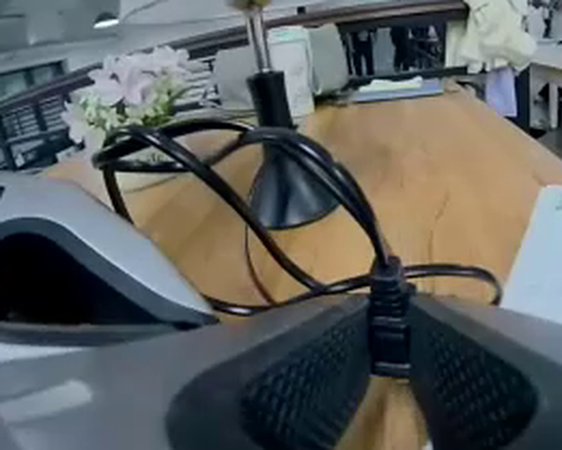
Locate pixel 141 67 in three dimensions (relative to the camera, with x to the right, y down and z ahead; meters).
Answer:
(-0.193, -0.190, 0.403)

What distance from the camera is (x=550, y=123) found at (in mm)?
1816

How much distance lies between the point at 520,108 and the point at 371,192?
817 mm

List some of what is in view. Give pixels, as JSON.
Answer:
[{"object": "black cord", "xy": [386, 328]}]

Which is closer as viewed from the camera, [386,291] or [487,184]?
[386,291]

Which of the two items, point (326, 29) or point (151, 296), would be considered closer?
point (151, 296)

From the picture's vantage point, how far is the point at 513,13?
1.881 feet

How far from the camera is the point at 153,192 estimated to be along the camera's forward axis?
459 mm

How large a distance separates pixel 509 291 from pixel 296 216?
0.19 metres

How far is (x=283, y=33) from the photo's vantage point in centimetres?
59.2

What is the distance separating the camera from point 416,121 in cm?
47.0

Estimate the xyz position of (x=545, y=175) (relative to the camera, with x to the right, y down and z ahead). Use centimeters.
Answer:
(25.1, -3.6, 24.4)

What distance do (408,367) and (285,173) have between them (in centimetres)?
22.0

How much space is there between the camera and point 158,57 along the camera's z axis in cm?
42.2

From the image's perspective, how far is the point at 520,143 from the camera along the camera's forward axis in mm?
311

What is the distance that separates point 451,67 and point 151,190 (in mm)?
866

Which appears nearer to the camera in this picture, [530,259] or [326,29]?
[530,259]

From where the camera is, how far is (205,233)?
329mm
